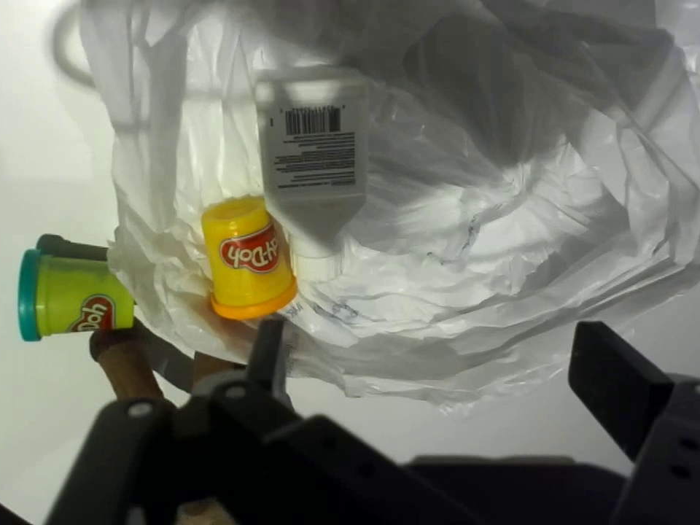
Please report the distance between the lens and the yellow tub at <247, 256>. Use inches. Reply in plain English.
Looking through the camera, the yellow tub at <247, 256> is about 11.3 in away.
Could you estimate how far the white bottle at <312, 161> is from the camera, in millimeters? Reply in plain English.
Measured from the camera, the white bottle at <312, 161> is 272 mm away.
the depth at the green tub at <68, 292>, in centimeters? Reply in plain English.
Seen from the camera, the green tub at <68, 292> lies at a depth of 27.4 cm.
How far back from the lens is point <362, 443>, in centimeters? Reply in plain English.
From the viewpoint of this photo, point <362, 443> is 9.1 cm away.
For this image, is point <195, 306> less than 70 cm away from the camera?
yes
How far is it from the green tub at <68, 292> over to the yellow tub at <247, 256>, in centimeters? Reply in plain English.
The Euclidean distance from the green tub at <68, 292> to the yellow tub at <247, 256> measures 9.4 cm.
